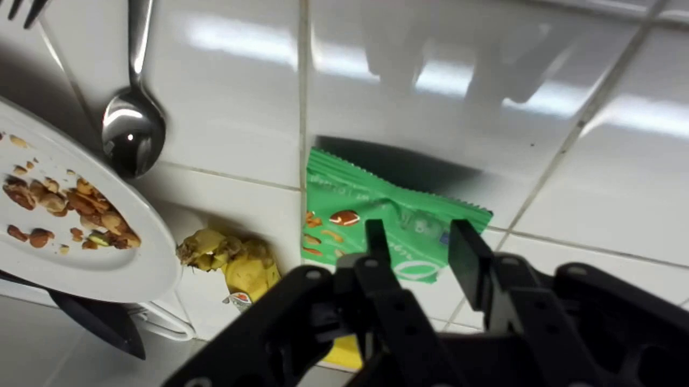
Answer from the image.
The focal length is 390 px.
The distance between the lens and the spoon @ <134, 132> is 18.7 cm.
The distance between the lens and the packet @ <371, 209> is 18.0 cm.
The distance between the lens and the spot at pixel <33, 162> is 21.9 cm.
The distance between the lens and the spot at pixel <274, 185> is 21.3 cm.
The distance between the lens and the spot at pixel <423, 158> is 17.9 cm.
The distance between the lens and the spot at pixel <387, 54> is 14.6 cm.
